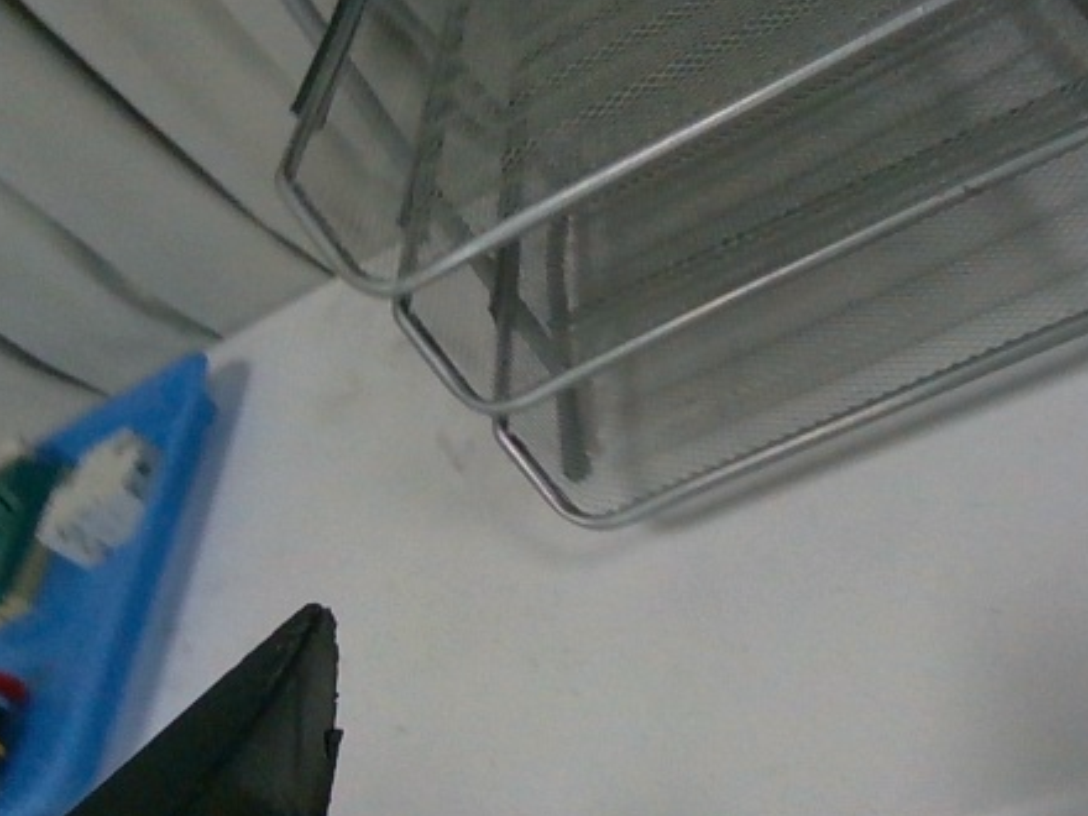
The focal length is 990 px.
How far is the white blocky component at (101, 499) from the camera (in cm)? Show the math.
Physical size ≈ 8.8 cm
Edges: (64, 555), (142, 438)
Apparent size = √((142 - 64)² + (555 - 438)²) = 141 px
Distance from the camera = focal length · physical size / apparent size = 990 · 8.8 / 141 = 61.8 cm
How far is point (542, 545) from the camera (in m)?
0.43
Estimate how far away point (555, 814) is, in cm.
34.4
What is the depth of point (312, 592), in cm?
49.5
